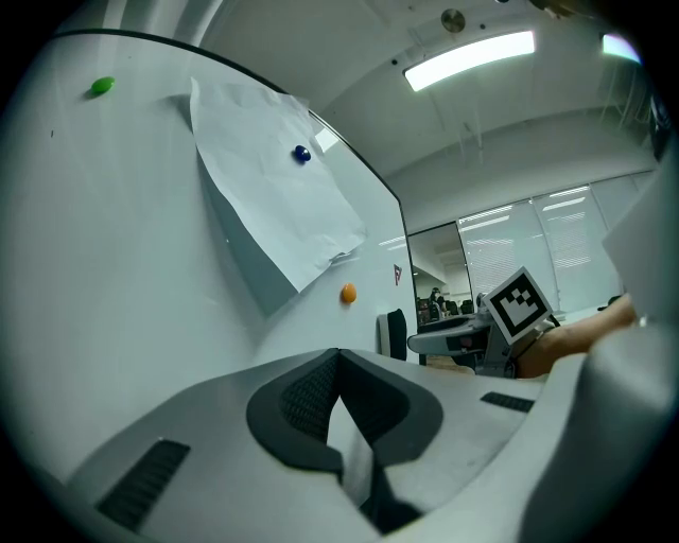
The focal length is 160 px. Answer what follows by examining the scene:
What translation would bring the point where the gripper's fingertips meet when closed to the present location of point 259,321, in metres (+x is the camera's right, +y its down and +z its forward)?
(-0.084, -0.006, 0.028)

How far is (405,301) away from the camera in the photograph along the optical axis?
0.43 metres

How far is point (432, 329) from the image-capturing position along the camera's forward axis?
23.4cm

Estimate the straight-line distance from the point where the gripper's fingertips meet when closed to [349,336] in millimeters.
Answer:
127

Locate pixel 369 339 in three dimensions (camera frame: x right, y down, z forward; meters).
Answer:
(0.052, 0.120, 0.266)

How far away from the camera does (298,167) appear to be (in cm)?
20.8

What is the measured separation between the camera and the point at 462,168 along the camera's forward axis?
72.47 inches

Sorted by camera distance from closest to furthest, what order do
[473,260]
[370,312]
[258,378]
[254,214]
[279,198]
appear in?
[258,378] → [254,214] → [279,198] → [370,312] → [473,260]

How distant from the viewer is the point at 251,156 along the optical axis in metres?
0.15

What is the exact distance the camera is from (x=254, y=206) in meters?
0.14

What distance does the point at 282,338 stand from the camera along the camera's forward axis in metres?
0.15

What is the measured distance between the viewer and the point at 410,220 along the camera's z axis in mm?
2487

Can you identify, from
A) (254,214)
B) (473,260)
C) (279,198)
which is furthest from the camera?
(473,260)

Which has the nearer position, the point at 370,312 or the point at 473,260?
the point at 370,312

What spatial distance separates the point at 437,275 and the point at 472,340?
2.91 m

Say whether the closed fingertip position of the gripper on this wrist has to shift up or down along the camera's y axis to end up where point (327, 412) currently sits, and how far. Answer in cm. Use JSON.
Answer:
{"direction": "down", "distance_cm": 3.7}

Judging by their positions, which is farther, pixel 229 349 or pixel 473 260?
pixel 473 260

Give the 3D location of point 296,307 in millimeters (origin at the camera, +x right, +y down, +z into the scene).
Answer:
(-48, 39, 172)

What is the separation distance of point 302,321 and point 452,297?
303.4cm

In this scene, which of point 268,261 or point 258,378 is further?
point 268,261

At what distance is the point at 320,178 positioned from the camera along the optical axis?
24.1cm

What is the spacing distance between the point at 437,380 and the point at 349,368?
4.9 cm

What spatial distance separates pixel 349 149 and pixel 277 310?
0.42 meters

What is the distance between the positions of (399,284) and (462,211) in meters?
2.38

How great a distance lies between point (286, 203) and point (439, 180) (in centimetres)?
286.7

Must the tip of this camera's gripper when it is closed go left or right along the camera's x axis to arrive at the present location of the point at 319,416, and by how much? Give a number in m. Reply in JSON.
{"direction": "left", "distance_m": 0.020}

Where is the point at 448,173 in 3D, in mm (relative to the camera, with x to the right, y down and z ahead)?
(1690, -1540, 1996)
